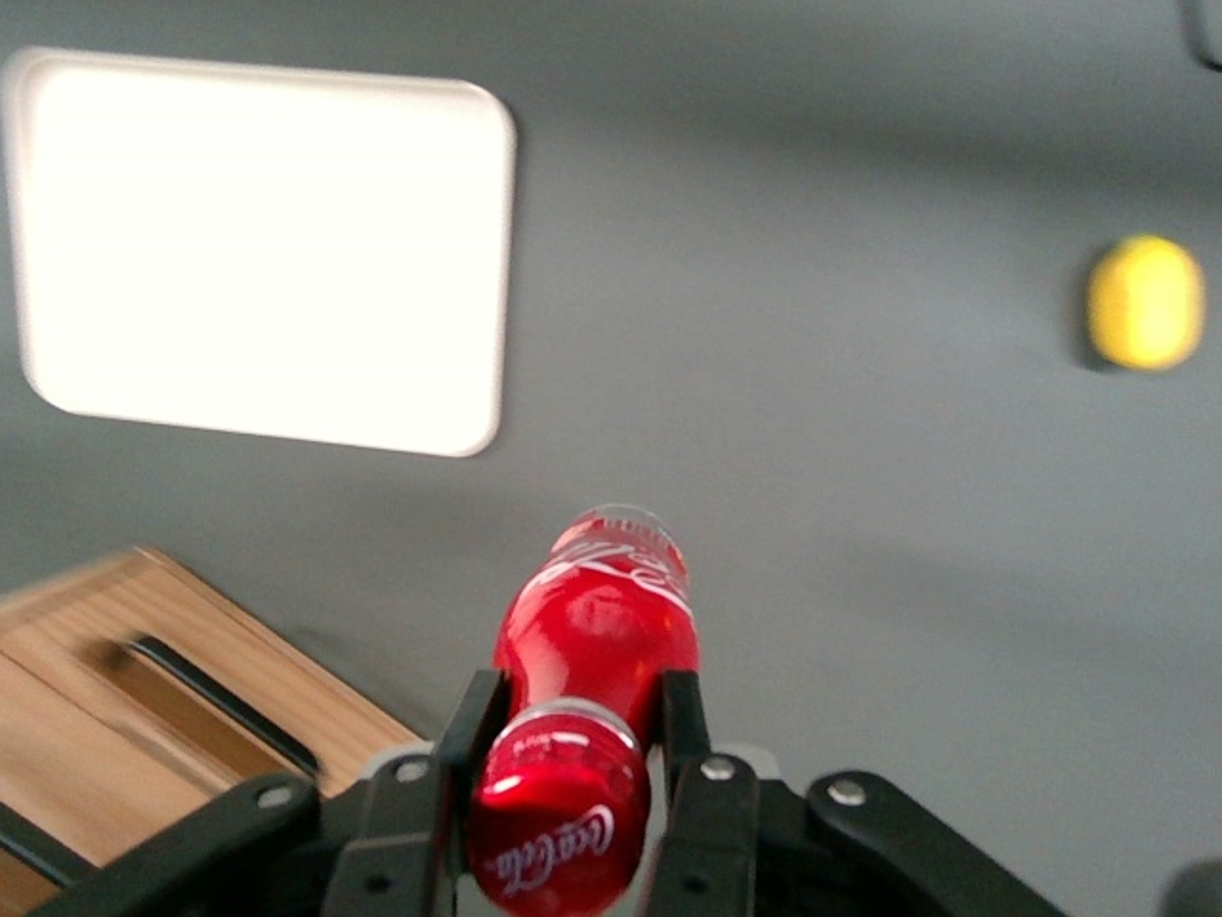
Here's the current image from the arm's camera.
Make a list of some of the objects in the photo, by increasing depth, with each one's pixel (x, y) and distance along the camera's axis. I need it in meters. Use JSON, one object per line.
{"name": "wooden drawer box", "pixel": [132, 692], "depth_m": 0.481}
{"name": "yellow lemon", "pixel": [1146, 295], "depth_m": 0.485}
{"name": "white rectangular tray", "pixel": [281, 253], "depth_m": 0.544}

